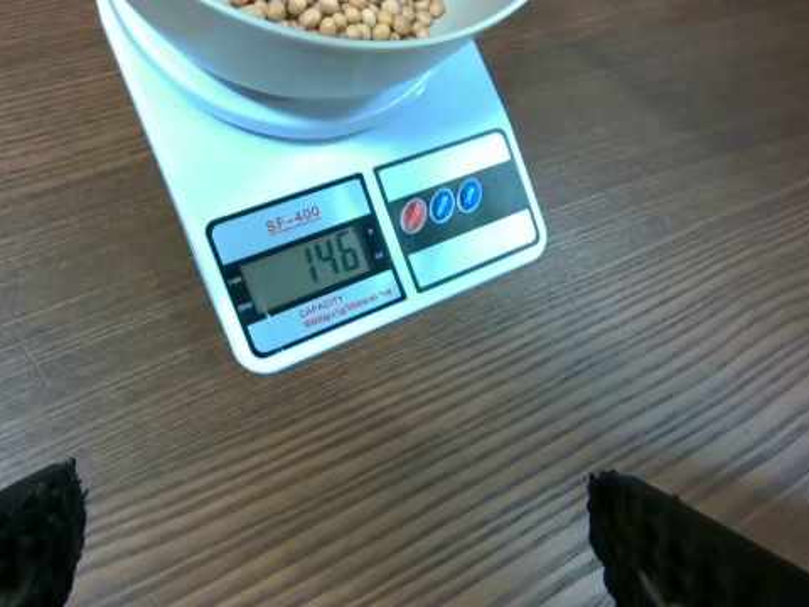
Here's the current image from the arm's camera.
left-right and up-down from the tool axis to the white digital scale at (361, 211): 0.2 in right; 0.3 in up
camera-to-white digital scale distance: 8.8 in
the display lateral side relative to the gripper: left
TCP to the display along tool axis: 5.2 in
